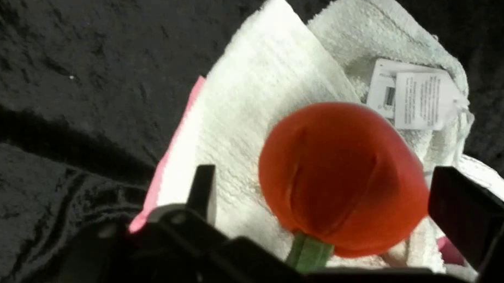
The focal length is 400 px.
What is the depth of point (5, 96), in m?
0.281
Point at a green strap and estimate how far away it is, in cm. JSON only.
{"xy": [309, 252], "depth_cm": 19.3}
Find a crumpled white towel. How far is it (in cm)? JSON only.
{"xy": [247, 105], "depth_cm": 23.4}
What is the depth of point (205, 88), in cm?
23.7
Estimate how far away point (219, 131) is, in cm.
23.6
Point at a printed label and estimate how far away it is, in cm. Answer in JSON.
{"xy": [420, 98], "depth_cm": 23.1}
